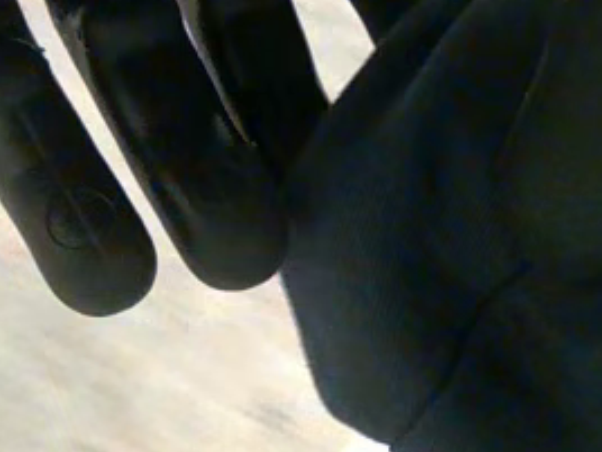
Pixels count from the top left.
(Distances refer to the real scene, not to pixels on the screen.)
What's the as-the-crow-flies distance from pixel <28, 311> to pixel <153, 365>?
9.3 centimetres
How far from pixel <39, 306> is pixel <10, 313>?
2.0 centimetres
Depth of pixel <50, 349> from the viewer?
59.0 centimetres
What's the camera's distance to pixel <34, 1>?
67.4 centimetres
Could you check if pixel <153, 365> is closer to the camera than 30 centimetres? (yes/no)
no
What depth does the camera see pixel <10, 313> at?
58.7 centimetres
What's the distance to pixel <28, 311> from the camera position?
59.3 centimetres
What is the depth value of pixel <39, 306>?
59.8 centimetres
